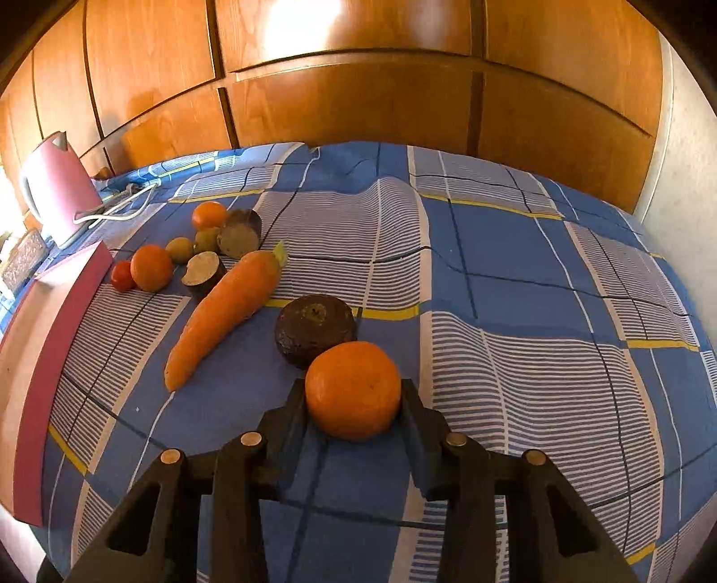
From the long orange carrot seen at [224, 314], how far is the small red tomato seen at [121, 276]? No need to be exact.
0.14 m
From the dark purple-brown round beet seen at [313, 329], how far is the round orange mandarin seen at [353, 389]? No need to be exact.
0.04 m
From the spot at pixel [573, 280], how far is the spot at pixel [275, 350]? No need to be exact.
0.23 m
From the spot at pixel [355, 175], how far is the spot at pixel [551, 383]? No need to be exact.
0.27 m
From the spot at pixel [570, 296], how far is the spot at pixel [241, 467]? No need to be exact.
0.22 m
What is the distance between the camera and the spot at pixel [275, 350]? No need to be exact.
0.15 m
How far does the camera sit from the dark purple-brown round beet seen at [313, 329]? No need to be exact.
0.13 m
